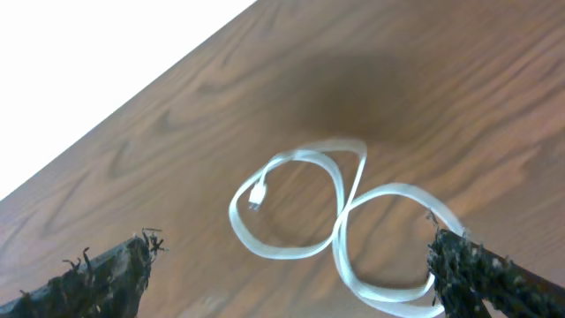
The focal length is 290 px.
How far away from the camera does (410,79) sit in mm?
277

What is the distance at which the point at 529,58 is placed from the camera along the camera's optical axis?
24.6cm

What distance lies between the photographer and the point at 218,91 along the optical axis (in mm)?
356

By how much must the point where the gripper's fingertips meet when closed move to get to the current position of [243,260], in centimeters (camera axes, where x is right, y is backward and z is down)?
(-3.7, -19.5, 6.9)

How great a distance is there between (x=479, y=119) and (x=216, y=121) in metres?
0.269

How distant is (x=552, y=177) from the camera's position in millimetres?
220

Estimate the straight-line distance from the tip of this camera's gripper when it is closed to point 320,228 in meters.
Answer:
0.184

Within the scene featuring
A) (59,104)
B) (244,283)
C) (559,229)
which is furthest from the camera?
(59,104)

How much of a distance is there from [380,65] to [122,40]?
302 millimetres

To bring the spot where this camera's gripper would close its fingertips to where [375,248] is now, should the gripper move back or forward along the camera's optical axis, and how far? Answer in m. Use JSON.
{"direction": "forward", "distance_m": 0.156}

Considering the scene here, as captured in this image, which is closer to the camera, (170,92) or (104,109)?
(170,92)

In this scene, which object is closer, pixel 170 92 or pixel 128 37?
pixel 128 37

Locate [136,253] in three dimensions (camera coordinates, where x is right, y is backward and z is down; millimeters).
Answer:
(-48, -94, 32)

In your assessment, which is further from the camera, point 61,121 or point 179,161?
point 61,121

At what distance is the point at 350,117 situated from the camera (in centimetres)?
28.8

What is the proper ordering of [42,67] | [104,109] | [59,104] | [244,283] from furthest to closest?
[104,109]
[59,104]
[42,67]
[244,283]

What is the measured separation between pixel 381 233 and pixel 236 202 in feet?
0.491

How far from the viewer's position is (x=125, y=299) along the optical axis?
0.291ft

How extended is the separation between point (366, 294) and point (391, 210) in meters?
0.075

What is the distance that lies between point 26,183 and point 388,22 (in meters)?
0.562

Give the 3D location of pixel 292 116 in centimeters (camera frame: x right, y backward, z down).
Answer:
(1.4, -31.1, -4.5)

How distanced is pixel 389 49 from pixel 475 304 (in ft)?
0.897

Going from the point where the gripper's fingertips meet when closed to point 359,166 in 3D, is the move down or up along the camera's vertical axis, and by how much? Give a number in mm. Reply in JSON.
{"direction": "up", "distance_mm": 27}

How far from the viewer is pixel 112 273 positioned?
0.270ft

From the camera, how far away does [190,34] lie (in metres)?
0.373

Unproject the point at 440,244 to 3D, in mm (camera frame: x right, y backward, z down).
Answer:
(51, -89, 27)

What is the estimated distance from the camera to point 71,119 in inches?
15.85
